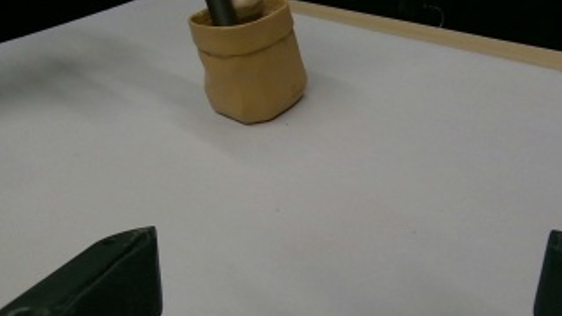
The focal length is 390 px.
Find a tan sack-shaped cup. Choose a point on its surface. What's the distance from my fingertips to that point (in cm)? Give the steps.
Where the fingertips would meet: pixel (338, 232), depth ~ 11.2 cm
Tan sack-shaped cup: pixel (255, 75), depth ~ 28.4 cm
Ahead = object depth - fingertip depth = 28.4 - 11.2 = 17.2 cm
Right of the fingertips ~ -4.8 cm
Down from the fingertips ~ -10.7 cm
Straight-line distance = sqrt(ahead**2 + right**2 + down**2) = sqrt(17.2**2 + (-4.8)**2 + (-10.7)**2) = 20.8 cm
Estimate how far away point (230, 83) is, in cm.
29.0
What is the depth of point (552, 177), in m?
0.235
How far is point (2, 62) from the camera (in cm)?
47.0
